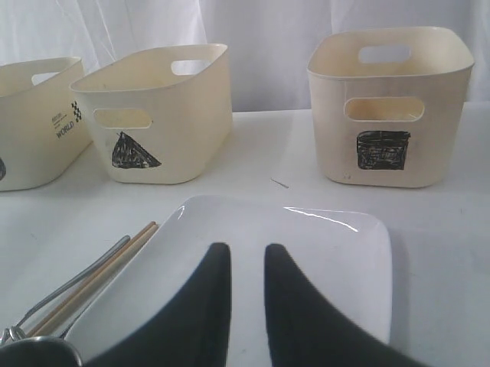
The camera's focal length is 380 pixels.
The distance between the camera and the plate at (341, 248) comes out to 0.397 metres.
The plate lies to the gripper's right.
